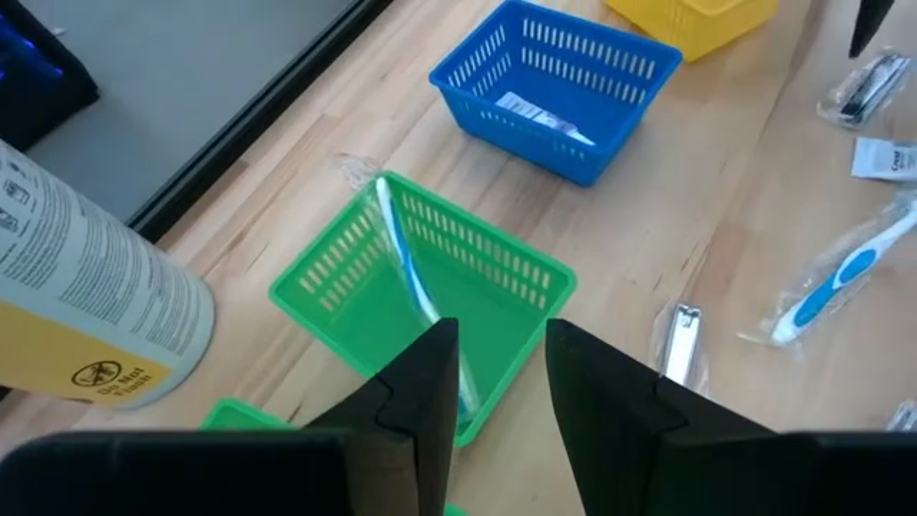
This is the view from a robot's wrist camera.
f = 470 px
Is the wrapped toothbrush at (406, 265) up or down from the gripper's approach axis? Go down.
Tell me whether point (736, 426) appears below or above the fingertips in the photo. In the photo, point (736, 426) is below the fingertips.
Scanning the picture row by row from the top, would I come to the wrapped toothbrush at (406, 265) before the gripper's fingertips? Yes.
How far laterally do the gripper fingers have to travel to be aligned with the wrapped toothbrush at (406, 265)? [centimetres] 4.5 cm to the left, approximately.
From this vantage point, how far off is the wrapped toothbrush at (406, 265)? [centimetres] Around 28.8 cm.
